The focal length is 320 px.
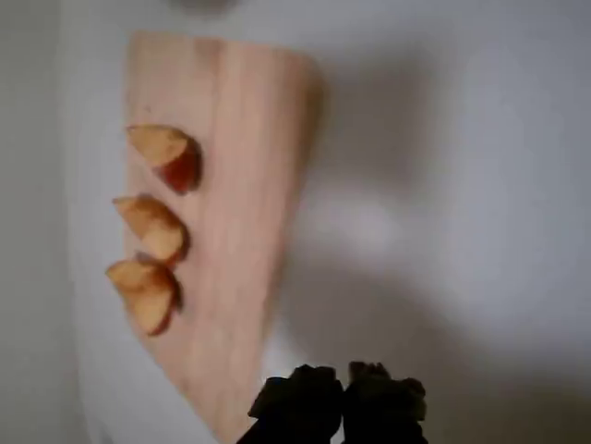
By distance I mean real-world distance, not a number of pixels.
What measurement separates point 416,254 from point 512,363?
0.033 meters

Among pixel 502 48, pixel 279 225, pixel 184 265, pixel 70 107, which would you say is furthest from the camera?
pixel 70 107

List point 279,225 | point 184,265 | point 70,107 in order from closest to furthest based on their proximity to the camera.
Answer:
point 279,225 < point 184,265 < point 70,107

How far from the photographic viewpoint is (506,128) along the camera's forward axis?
0.226 ft

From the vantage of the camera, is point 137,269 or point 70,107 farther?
point 70,107

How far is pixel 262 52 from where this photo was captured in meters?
0.102

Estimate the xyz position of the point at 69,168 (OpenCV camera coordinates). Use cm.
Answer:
(-15.6, -5.8, 25.1)

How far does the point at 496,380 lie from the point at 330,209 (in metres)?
0.062

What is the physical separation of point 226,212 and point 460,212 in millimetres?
79

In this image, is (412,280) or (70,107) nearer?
(412,280)

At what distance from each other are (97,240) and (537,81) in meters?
0.258

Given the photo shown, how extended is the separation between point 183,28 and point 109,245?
154 millimetres

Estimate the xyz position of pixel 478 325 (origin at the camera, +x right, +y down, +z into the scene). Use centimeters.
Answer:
(5.2, 2.0, 8.0)

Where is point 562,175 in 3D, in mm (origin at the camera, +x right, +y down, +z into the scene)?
(59, -14, 64)

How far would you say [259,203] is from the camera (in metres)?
0.114

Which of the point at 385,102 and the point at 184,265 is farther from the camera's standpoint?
the point at 184,265

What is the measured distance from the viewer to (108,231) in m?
0.225

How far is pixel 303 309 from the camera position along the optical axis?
117 millimetres

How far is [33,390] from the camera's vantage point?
1.104ft

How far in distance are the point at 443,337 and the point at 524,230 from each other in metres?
0.033

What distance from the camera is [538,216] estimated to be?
2.68 inches

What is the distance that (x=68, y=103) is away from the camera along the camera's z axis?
0.230 meters

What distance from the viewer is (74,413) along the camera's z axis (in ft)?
1.263
